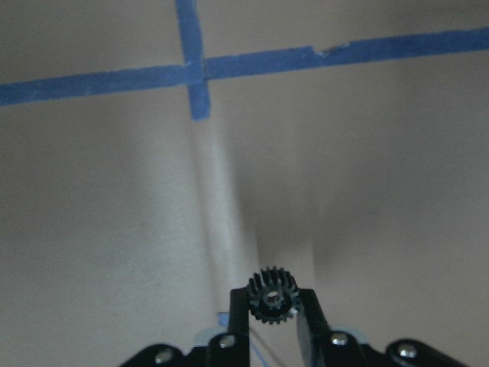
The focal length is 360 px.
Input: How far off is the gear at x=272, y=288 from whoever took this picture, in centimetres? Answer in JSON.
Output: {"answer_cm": 14.6}
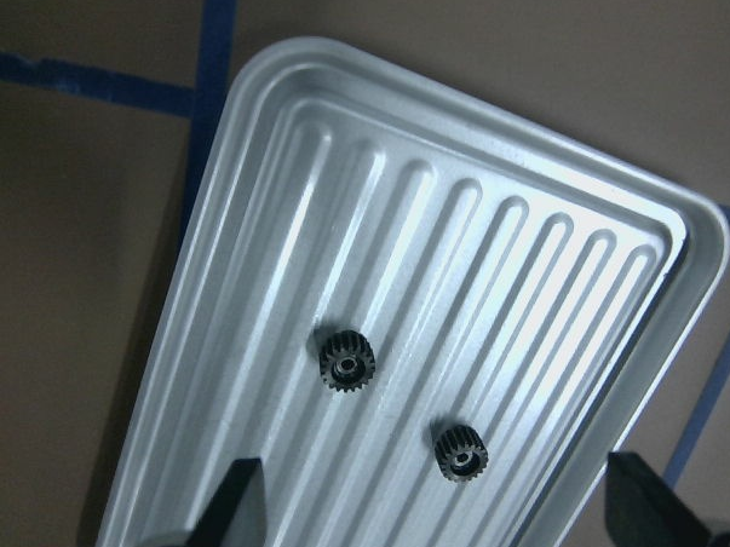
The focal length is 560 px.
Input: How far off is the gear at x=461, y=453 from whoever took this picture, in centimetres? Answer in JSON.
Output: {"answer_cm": 23.9}
